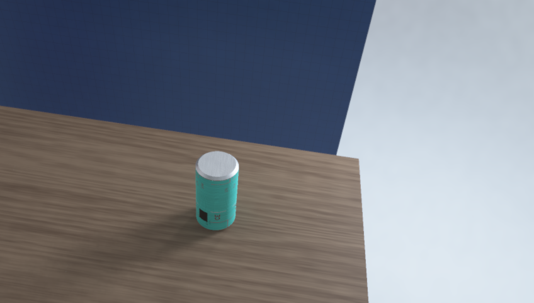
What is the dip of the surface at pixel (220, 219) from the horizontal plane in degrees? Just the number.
90
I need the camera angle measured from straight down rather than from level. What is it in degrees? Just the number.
50
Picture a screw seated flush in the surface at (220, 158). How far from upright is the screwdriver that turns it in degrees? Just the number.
0
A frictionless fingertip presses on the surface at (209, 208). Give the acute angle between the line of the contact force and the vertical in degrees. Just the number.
90
